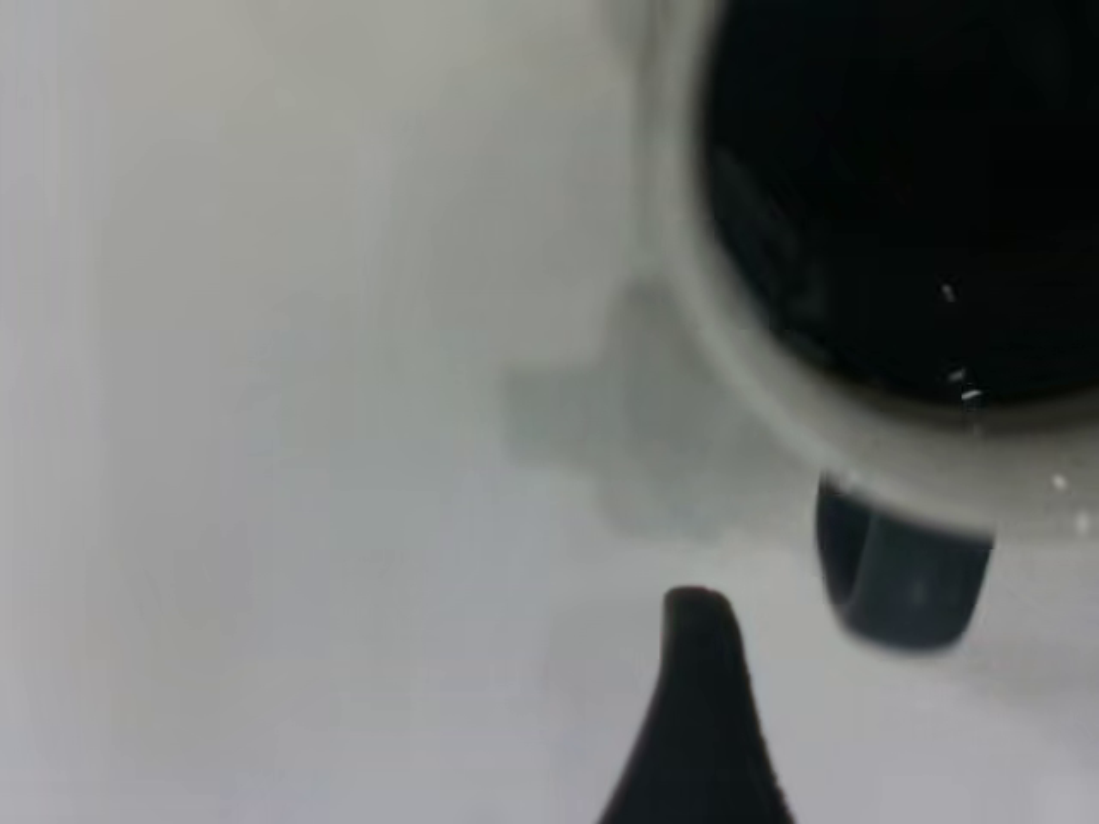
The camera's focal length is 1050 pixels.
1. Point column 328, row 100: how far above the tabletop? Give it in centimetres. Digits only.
0.0
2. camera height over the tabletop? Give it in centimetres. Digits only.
49.7
